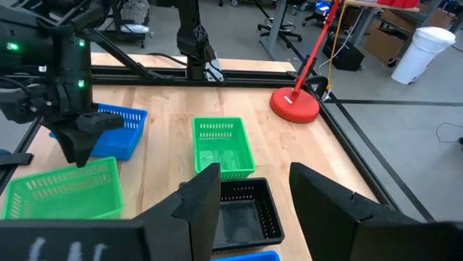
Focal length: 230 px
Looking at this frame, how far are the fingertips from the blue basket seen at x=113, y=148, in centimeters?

40.8 centimeters

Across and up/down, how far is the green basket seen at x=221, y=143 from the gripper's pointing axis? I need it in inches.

left by 1.5 inches and down by 6.4 inches

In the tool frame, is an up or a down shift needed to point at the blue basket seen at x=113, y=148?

down

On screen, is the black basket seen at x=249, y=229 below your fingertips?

yes

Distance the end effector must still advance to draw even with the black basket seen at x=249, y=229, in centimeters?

22.5 centimeters

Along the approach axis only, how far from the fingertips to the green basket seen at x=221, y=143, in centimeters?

40.3 centimeters

